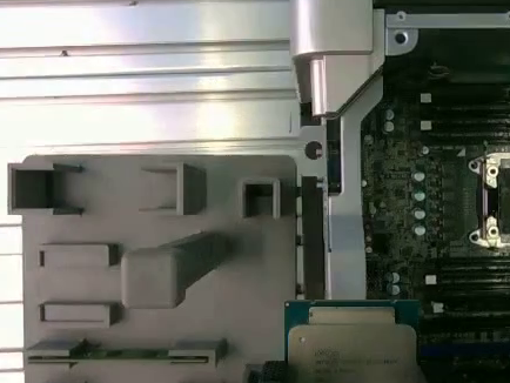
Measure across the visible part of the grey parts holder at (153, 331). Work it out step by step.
Actual size ≈ 21.7 cm
Opposite edges: (23, 285), (295, 280)
Apparent size = √((295 − 23)² + (285 − 280)²) = 272 px
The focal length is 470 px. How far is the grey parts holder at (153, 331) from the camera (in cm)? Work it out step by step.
Distance = focal length × actual size / apparent size = 470 × 21.7 / 272 = 37.5 cm
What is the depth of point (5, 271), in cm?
37.5
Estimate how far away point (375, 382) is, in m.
0.154
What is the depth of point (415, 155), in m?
0.363
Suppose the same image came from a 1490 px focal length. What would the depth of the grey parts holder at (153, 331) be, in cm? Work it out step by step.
Distance = focal length × actual size / apparent size = 1490 × 21.7 / 272 = 118.9 cm
